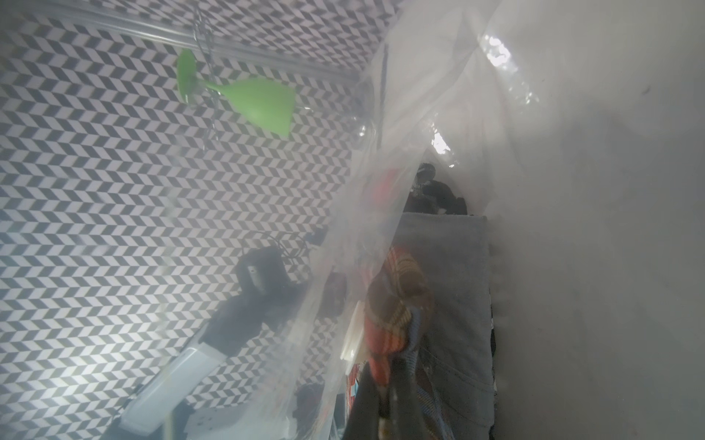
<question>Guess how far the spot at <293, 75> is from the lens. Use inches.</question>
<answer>~25.1 inches</answer>
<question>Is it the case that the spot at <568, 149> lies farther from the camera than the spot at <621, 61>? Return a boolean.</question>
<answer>true</answer>
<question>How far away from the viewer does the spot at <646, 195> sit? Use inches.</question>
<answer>~4.4 inches</answer>
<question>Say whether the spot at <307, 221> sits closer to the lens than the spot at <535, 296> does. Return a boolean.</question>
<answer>false</answer>
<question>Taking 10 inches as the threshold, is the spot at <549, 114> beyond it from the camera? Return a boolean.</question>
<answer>false</answer>
